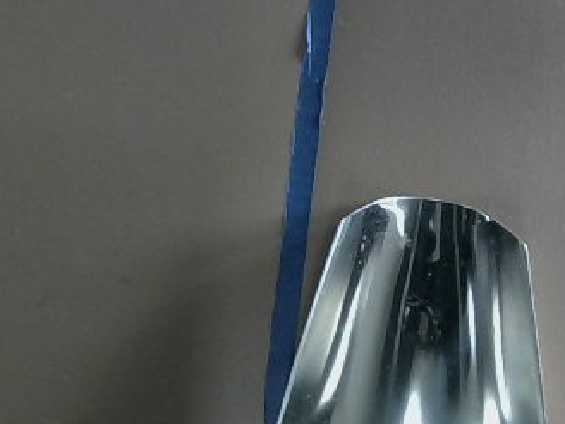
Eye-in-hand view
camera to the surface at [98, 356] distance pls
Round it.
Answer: ~32 cm
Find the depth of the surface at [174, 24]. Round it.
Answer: ~31 cm
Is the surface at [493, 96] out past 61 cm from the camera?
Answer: no
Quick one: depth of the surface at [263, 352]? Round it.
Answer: ~31 cm
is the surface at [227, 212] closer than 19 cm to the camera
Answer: no
